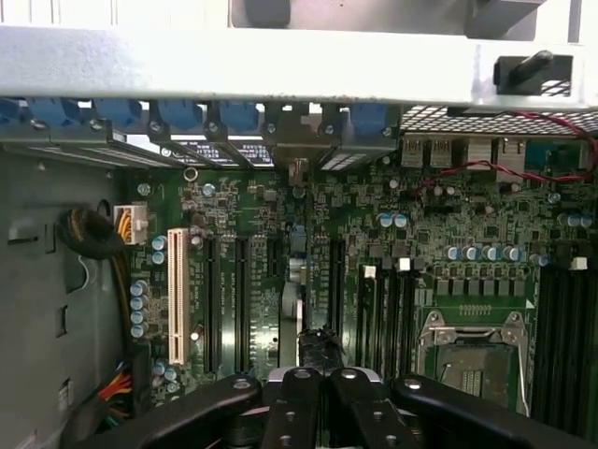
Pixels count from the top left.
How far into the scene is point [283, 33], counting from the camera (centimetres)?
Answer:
It's 8.6 centimetres away.
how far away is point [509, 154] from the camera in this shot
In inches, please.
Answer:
8.3 inches, roughly.
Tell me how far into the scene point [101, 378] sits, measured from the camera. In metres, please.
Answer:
0.218 metres from the camera.
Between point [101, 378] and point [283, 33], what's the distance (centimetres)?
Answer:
22.1 centimetres
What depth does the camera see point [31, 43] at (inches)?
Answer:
3.3 inches, roughly.
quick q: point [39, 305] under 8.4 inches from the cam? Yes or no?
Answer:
yes
